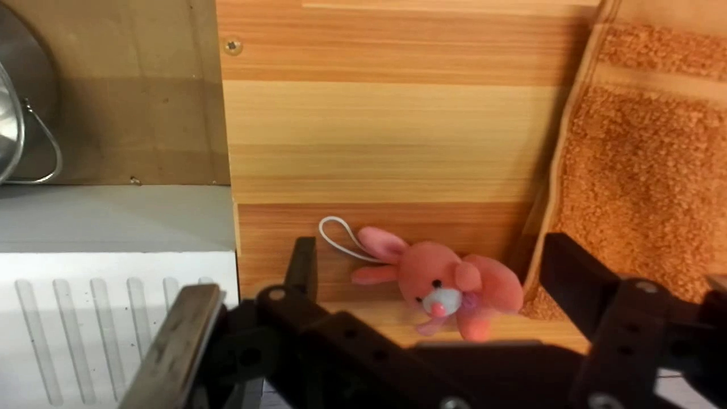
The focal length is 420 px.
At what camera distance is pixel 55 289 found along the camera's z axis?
0.223 meters

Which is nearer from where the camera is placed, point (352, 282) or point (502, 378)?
point (502, 378)

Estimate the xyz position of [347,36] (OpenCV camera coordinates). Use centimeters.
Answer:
(-0.6, -7.4, 18.3)

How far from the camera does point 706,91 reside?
18.1 cm

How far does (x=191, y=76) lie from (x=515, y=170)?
0.695ft

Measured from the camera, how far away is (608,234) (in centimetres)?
20.4

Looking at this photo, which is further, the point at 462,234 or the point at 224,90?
the point at 462,234

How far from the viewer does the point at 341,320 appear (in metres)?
0.094

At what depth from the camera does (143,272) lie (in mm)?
222

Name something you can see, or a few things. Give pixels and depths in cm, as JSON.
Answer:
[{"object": "orange towel", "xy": [642, 175], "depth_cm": 19.3}, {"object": "pink rabbit toy", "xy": [429, 273], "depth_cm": 20.3}, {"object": "wooden counter", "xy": [387, 137], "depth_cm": 20.1}]

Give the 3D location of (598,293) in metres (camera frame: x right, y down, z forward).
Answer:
(0.068, 0.026, 0.121)

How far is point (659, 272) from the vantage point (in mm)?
206

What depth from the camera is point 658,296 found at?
0.104 metres

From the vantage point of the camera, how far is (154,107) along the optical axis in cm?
28.4

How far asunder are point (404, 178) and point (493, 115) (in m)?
0.052

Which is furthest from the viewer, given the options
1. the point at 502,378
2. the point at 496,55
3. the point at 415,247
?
the point at 415,247

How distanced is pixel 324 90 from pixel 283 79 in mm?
19

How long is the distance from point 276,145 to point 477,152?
98 mm
